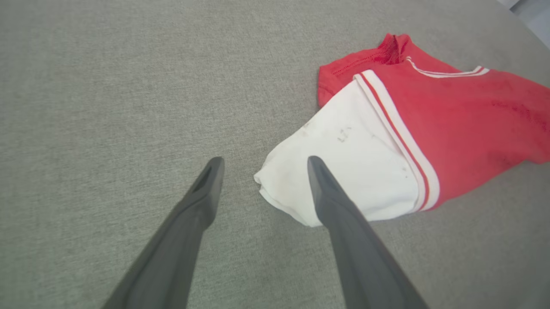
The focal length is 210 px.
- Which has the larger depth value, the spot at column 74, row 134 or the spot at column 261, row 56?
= spot at column 261, row 56
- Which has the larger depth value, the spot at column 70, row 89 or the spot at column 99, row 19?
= spot at column 99, row 19
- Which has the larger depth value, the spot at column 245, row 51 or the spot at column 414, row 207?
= spot at column 245, row 51
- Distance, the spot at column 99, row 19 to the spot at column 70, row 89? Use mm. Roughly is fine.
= 93
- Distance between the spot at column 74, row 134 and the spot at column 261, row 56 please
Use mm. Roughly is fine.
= 173
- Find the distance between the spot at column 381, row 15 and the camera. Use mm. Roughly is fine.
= 287
